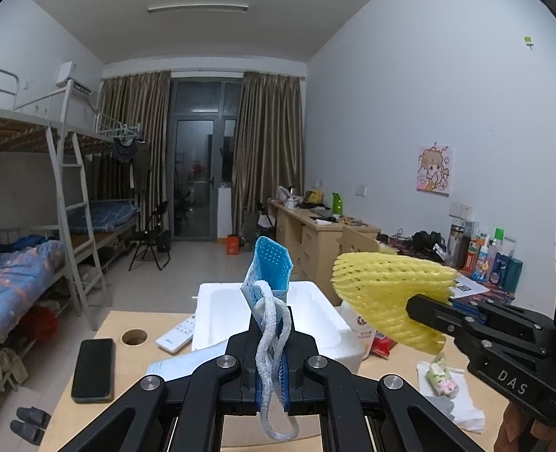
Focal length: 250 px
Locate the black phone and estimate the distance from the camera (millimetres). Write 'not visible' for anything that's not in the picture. (93, 369), 273 mm
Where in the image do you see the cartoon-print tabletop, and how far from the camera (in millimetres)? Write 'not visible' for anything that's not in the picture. not visible
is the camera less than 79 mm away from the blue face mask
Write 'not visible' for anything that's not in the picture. No
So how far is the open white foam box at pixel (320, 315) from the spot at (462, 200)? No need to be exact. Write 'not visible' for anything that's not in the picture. 1295 mm
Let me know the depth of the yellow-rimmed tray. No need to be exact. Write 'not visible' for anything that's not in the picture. not visible
